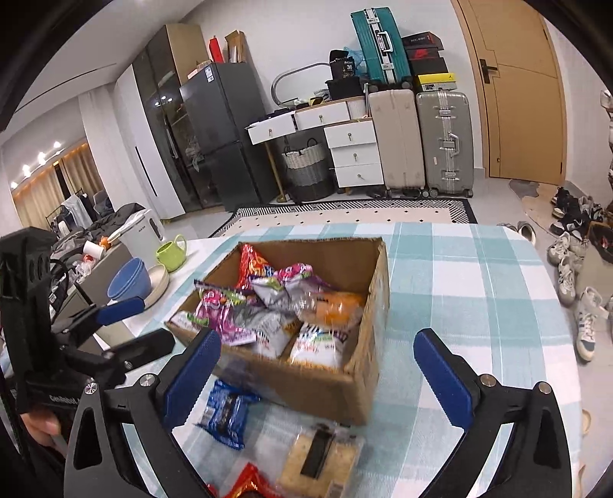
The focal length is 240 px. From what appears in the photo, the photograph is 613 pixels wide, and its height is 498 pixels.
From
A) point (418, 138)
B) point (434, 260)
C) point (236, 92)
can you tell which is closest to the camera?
point (434, 260)

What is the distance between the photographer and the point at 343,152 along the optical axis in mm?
1774

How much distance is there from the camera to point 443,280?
0.325 m

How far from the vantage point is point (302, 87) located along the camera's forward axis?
191.1cm

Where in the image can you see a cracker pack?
(318, 456)

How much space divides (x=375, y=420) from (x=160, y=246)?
1.100 meters

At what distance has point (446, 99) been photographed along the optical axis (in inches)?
42.93

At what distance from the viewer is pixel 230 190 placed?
2600 millimetres

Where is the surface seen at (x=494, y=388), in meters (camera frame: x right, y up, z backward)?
(0.061, -0.042, -0.056)

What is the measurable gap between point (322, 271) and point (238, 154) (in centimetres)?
241.5

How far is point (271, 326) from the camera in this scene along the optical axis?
0.850 feet

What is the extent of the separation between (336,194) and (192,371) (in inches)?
88.33

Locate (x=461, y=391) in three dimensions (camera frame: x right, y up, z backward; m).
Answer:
(0.049, -0.043, -0.061)

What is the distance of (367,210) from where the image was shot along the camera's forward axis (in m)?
1.751

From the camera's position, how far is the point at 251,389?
0.222 metres

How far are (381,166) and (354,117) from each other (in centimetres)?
45.5

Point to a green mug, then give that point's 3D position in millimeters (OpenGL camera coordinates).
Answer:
(172, 252), at (-579, 52, -814)

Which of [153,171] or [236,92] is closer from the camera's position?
[236,92]

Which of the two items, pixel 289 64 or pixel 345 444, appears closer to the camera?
pixel 345 444
